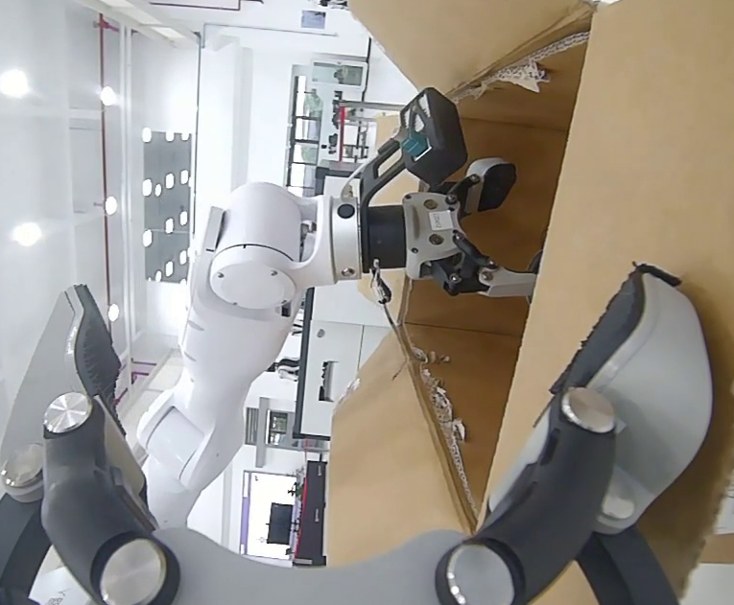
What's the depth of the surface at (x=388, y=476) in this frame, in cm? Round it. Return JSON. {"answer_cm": 34}
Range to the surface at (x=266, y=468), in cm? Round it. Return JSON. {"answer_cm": 514}
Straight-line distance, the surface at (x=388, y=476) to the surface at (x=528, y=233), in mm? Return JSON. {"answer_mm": 292}
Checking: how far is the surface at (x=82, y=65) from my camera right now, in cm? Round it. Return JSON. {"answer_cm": 431}
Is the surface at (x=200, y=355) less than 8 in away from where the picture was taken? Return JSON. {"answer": false}
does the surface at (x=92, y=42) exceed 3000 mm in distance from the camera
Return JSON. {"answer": true}
